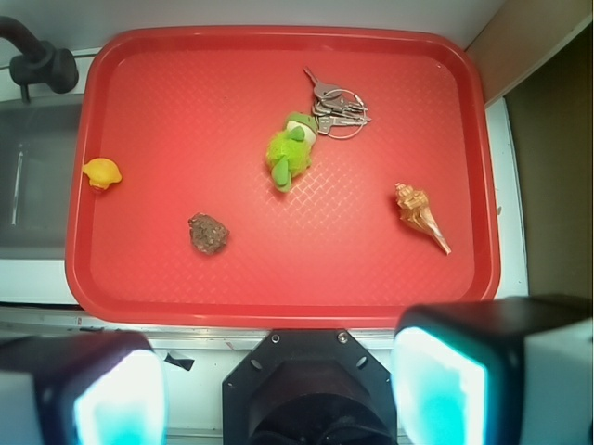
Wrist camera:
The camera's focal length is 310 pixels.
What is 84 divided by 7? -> 84 divided by 7 is 12.
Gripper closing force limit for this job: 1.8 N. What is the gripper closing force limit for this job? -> The gripper closing force limit is 1.8 N.
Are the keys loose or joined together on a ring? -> Joined on a ring
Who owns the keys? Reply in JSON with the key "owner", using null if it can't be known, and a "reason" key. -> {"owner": null, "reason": "The photo can't show who owns the keys."}
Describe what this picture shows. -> A red tray seen from above holds a bunch of keys, a green toy, a small yellow object, a brown rock-like lump and a spiral seashell, with dark gripper parts at the bottom edge.
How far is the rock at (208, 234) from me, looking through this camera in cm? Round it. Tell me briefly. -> 28 cm from the camera.
